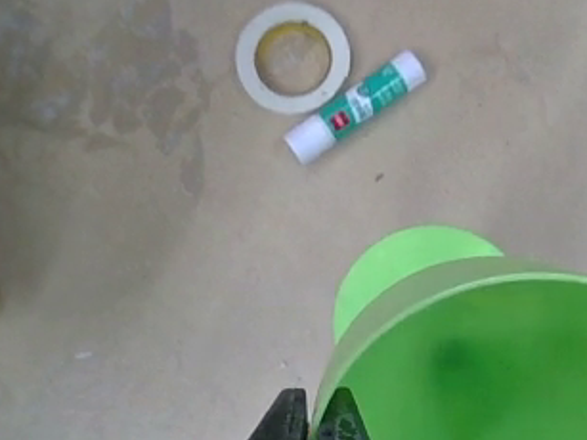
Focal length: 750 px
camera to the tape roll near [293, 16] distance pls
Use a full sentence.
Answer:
The z-distance from the camera to the tape roll near [293, 16] is 40.4 cm.
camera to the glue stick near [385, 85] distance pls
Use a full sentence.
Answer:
The z-distance from the camera to the glue stick near [385, 85] is 39.3 cm.
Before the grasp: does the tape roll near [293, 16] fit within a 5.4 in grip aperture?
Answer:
yes
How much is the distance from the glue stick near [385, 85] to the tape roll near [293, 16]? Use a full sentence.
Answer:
In the real scene, the glue stick near [385, 85] and the tape roll near [293, 16] are separated by 6.5 cm, point to point.
